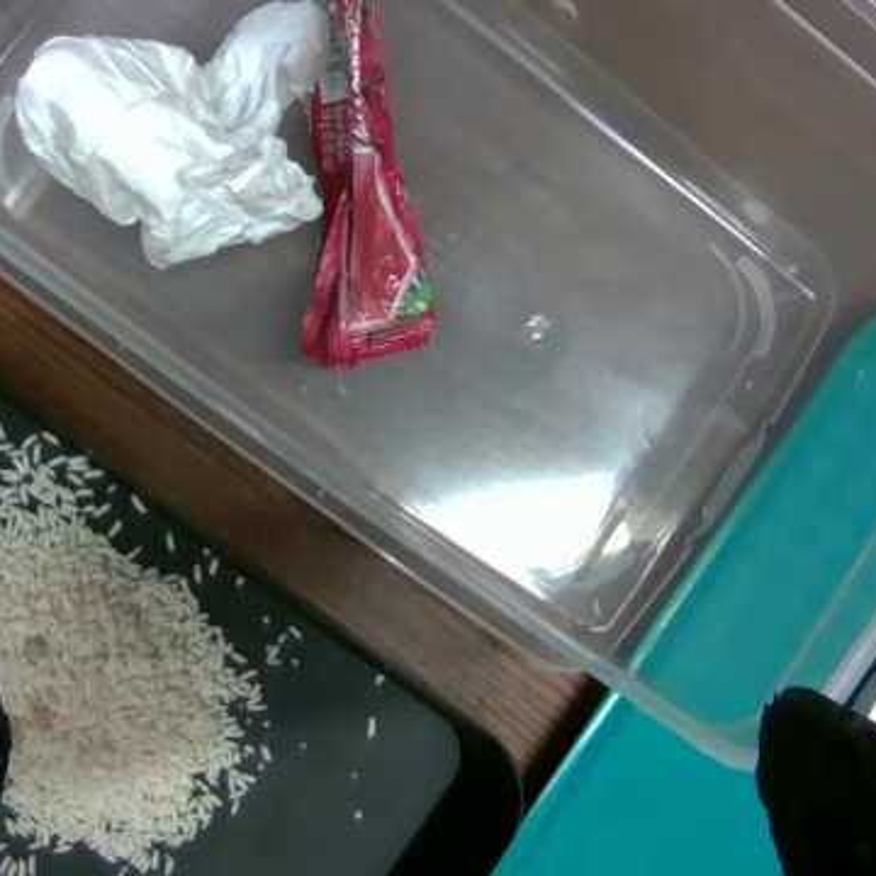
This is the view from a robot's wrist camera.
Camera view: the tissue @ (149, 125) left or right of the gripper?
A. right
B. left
B.
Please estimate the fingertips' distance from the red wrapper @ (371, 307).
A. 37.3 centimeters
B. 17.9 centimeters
B.
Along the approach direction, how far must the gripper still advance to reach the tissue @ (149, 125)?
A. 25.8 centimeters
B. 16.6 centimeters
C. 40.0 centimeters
B.
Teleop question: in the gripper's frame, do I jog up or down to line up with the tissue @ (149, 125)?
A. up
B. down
A.
